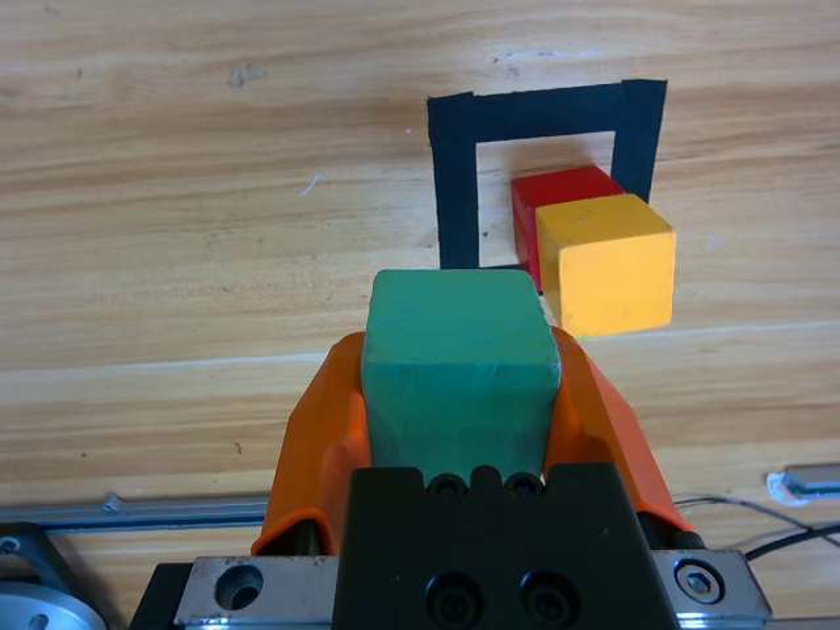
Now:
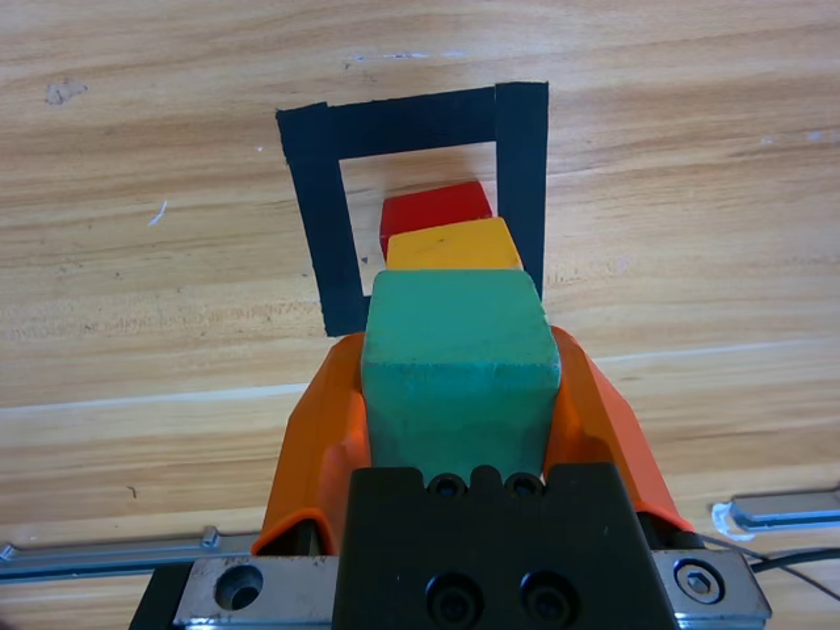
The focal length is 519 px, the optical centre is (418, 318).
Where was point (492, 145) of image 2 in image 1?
[612, 134]
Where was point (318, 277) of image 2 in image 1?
[441, 248]
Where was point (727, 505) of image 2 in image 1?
[781, 475]
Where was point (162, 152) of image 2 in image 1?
[321, 132]
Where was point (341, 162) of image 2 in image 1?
[478, 145]
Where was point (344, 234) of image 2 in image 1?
[470, 210]
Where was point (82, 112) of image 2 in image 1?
[257, 94]
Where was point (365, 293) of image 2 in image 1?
[481, 264]
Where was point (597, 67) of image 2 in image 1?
[711, 68]
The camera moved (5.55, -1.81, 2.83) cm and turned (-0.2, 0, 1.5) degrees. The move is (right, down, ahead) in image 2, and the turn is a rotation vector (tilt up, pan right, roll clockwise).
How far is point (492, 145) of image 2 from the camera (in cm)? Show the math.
Same point in image 1: (612, 134)
Lens distortion: small
Corrected for the turn = (612, 134) rotated by (0.2, 0, -1.5) degrees = (607, 127)
Parallax in x = 607 − 492 = 115 px
Pixels from centre = 607 − 418 = 189 px
Depth = (focal length × move right − pixels from centre × move ahead) / parallax = (519 × 5.55 − 189 × 2.83) / 115 = (2880.45 − 534.87) / 115 = 2345.58 / 115 = 20.4 cm
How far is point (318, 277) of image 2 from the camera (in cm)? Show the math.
Same point in image 1: (441, 248)
Lens distortion: small
Corrected for the turn = (441, 248) rotated by (0.2, 0, -1.5) degrees = (439, 246)
Parallax in x = 439 − 318 = 121 px
Pixels from centre = 439 − 418 = 21 px
Depth = (focal length × move right − pixels from centre × move ahead) / parallax = (519 × 5.55 − 21 × 2.83) / 121 = (2880.45 − 59.43) / 121 = 2821.02 / 121 = 23.3 cm
